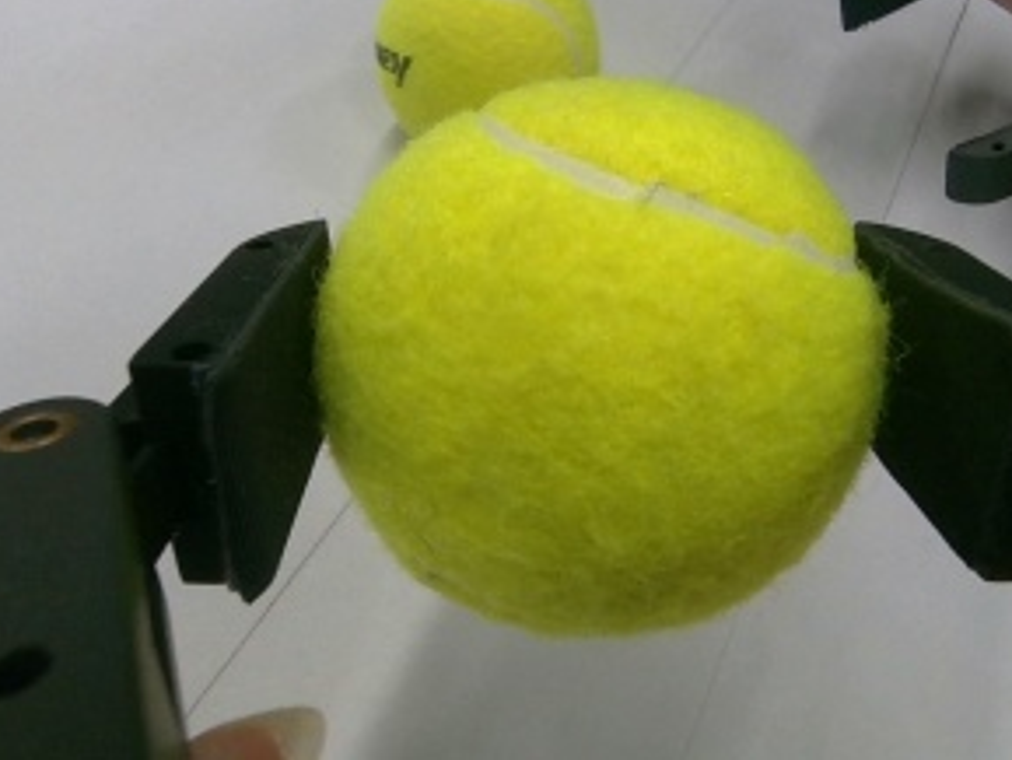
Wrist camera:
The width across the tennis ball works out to 6.7 centimetres.
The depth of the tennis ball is 7.6 centimetres.
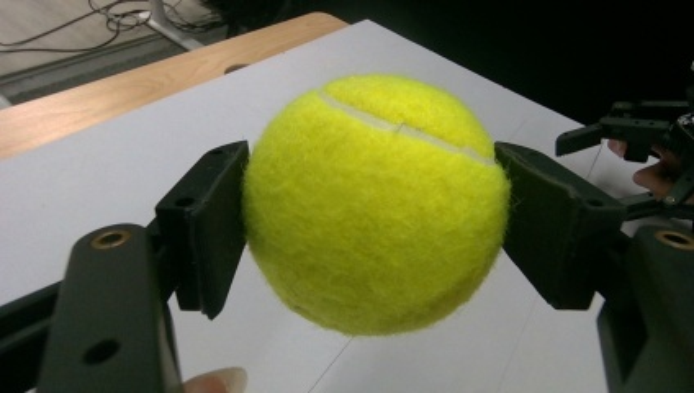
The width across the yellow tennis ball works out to 6.7 centimetres.
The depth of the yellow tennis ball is 7.5 centimetres.
